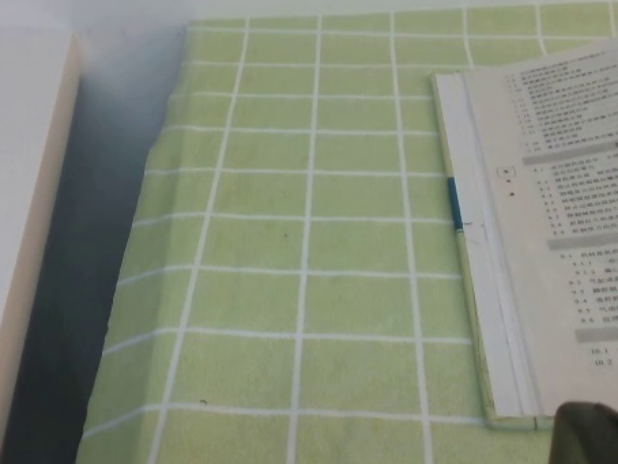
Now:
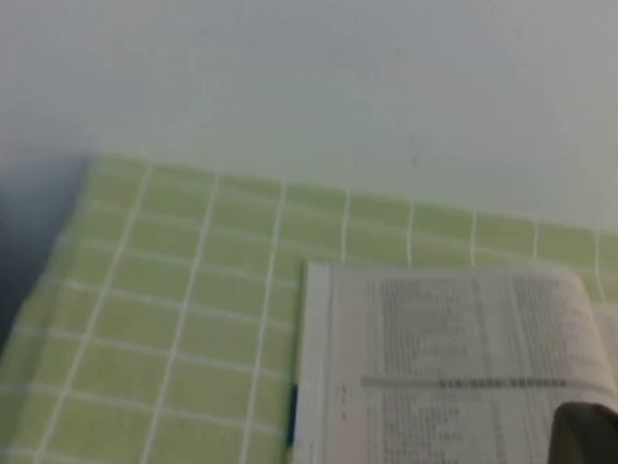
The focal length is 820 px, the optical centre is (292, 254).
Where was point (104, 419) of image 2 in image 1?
[254, 233]
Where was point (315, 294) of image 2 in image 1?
[450, 100]
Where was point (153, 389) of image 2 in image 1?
[298, 203]
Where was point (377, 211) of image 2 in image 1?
[499, 19]
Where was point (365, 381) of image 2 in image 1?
[528, 160]
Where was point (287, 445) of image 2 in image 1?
[457, 230]
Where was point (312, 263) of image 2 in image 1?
[439, 75]
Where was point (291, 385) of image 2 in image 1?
[446, 179]
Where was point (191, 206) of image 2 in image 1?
[298, 49]
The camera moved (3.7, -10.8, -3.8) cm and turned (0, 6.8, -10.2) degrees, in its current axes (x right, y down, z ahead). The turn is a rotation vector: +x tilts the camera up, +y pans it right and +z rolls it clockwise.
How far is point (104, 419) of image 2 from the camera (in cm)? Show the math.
Match in image 1: (254, 233)
Lens distortion: small
With the camera's turn undone = (254, 233) rotated by (0, -6.8, 10.2) degrees = (160, 218)
Parallax in y = 218 - 419 = -201 px
Pixels from centre = 218 - 254 = -36 px
Depth = (focal length * move down - pixels from centre * move ahead) / parallax = (820 * (-10.8) - (-36) * (-3.8)) / (-201) = (-8856 - 136.8) / (-201) = -8992.8 / (-201) = 44.7 cm
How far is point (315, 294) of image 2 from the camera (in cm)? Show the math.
Match in image 1: (450, 100)
Lens distortion: small
With the camera's turn undone = (450, 100) rotated by (0, -6.8, 10.2) degrees = (376, 124)
Parallax in y = 124 - 294 = -170 px
Pixels from centre = 124 - 254 = -130 px
Depth = (focal length * move down - pixels from centre * move ahead) / parallax = (820 * (-10.8) - (-130) * (-3.8)) / (-170) = (-8856 - 494) / (-170) = -9350 / (-170) = 55.0 cm
